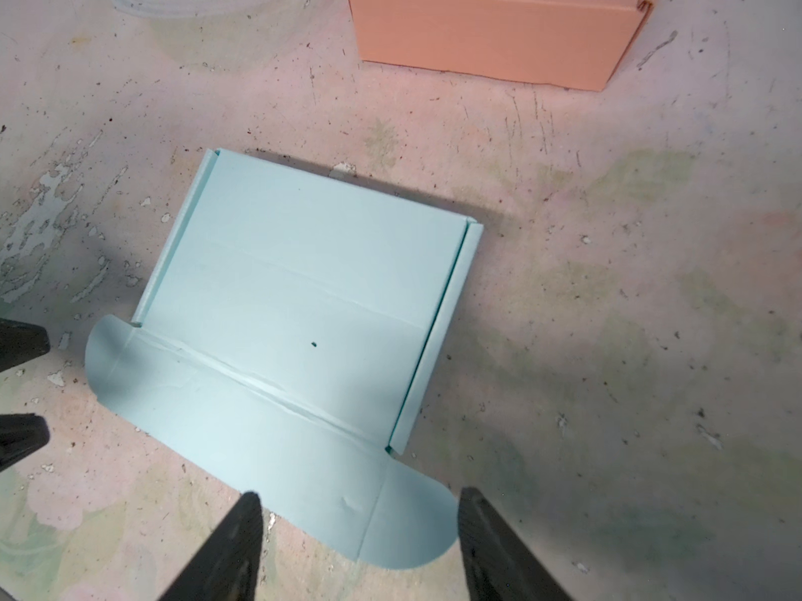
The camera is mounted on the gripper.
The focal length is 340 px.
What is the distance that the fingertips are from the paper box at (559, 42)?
approximately 22.6 centimeters
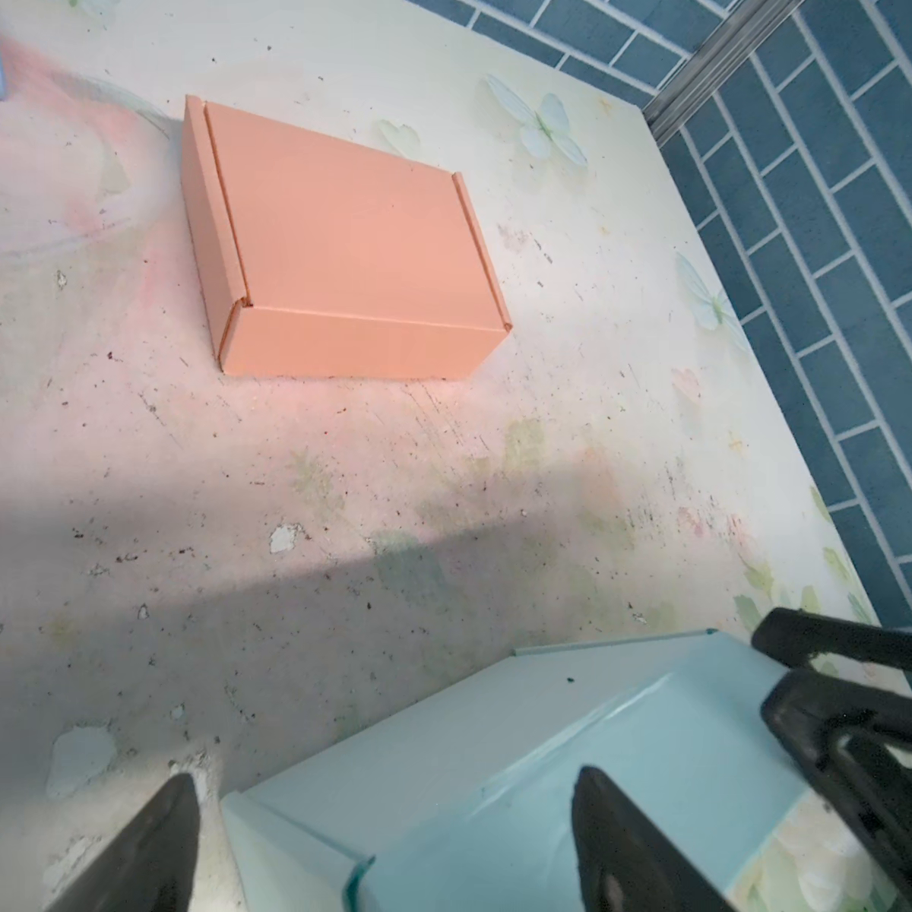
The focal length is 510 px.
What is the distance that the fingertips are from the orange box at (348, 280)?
approximately 20.0 centimeters
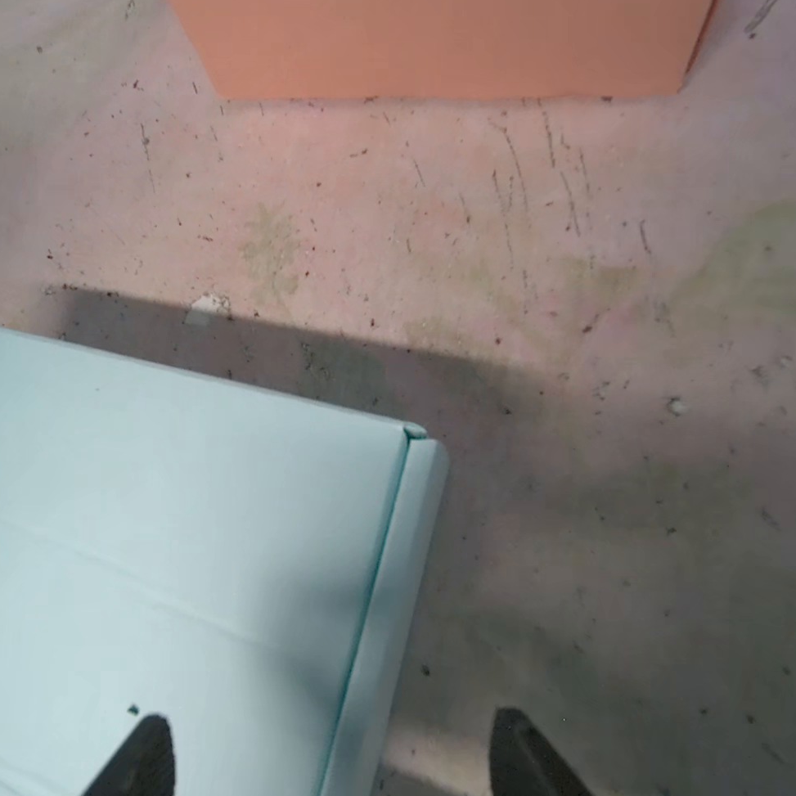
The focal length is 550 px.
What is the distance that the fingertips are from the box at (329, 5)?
approximately 17.3 centimeters
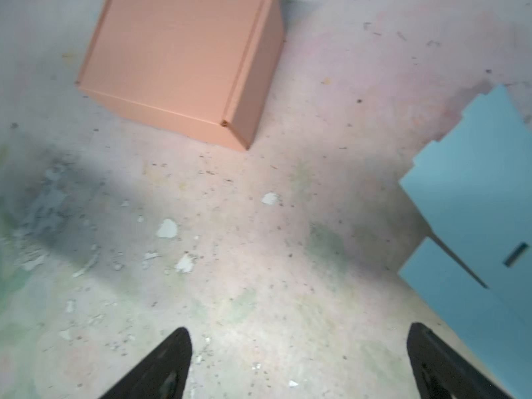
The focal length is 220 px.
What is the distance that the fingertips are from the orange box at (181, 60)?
approximately 19.9 centimeters
